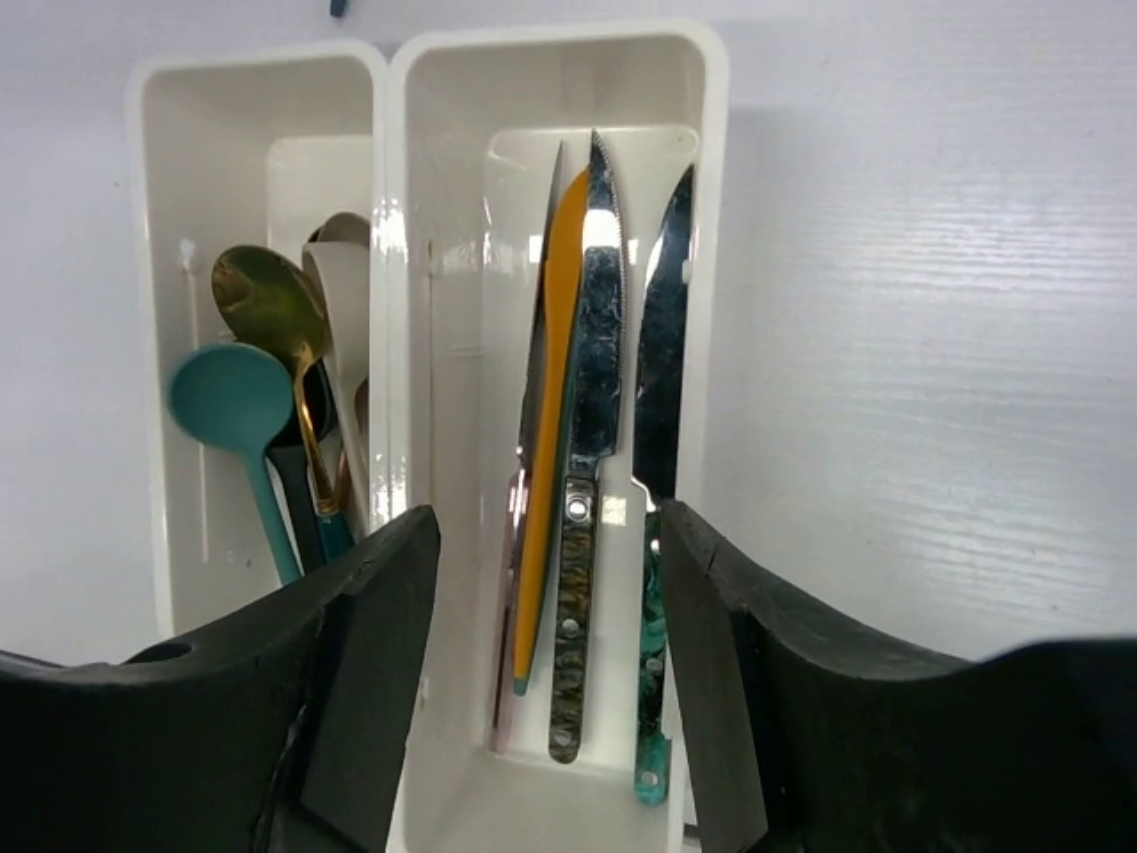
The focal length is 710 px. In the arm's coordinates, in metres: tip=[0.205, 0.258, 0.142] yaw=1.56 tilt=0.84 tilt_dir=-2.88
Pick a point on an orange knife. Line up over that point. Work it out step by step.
Orange knife: at (553, 393)
Where the gripper would land: (643, 462)
Gap right in the picture ≈ -0.030 m
Gap up in the picture ≈ 0.025 m
Picture right, in the arm's axes = (cos(yaw), sin(yaw)) = (cos(1.56), sin(1.56)) = (0.011, 1.000)
Picture up, in the arm's axes = (-sin(yaw), cos(yaw)) = (-1.000, 0.011)
Move = gap right × picture right + gap up × picture up = -0.030 × (0.011, 1.000) + 0.025 × (-1.000, 0.011) = (-0.025, -0.030) m
Goal = tip + move = (0.205, 0.258) + (-0.025, -0.030) = (0.180, 0.228) m
Length of the move = √((-0.025)² + (-0.030)²) = 0.039 m
Lined up before moving (within 0.02 m)? 0.039 ≥ 0.02, so no
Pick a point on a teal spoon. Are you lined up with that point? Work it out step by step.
Teal spoon: at (233, 400)
Where the gripper would land: (643, 462)
Gap right in the picture ≈ -0.143 m
Gap up in the picture ≈ 0.023 m
Picture right, in the arm's axes = (cos(yaw), sin(yaw)) = (cos(1.56), sin(1.56)) = (0.011, 1.000)
Picture up, in the arm's axes = (-sin(yaw), cos(yaw)) = (-1.000, 0.011)
Move = gap right × picture right + gap up × picture up = -0.143 × (0.011, 1.000) + 0.023 × (-1.000, 0.011) = (-0.025, -0.143) m
Goal = tip + move = (0.205, 0.258) + (-0.025, -0.143) = (0.180, 0.115) m
Length of the move = √((-0.025)² + (-0.143)²) = 0.145 m
Lined up (within 0.02 m)? 0.145 ≥ 0.02, so no
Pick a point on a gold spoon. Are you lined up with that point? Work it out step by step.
Gold spoon: at (263, 299)
Where the gripper would land: (643, 462)
Gap right in the picture ≈ -0.125 m
Gap up in the picture ≈ 0.059 m
Picture right, in the arm's axes = (cos(yaw), sin(yaw)) = (cos(1.56), sin(1.56)) = (0.011, 1.000)
Picture up, in the arm's axes = (-sin(yaw), cos(yaw)) = (-1.000, 0.011)
Move = gap right × picture right + gap up × picture up = -0.125 × (0.011, 1.000) + 0.059 × (-1.000, 0.011) = (-0.060, -0.124) m
Goal = tip + move = (0.205, 0.258) + (-0.060, -0.124) = (0.145, 0.134) m
Length of the move = √((-0.060)² + (-0.124)²) = 0.138 m
Lined up (within 0.02 m)? 0.138 ≥ 0.02, so no
